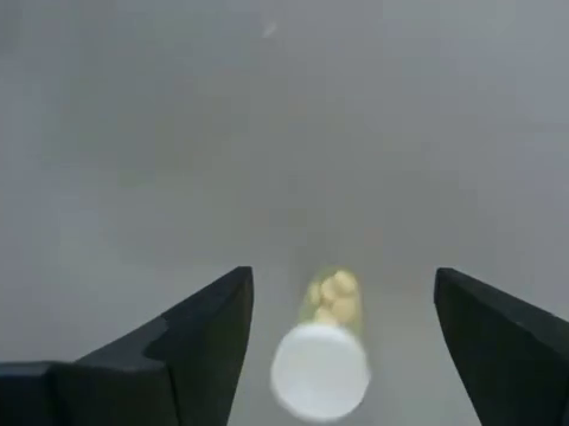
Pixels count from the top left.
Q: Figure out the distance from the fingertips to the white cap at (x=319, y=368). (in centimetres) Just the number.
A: 2.4
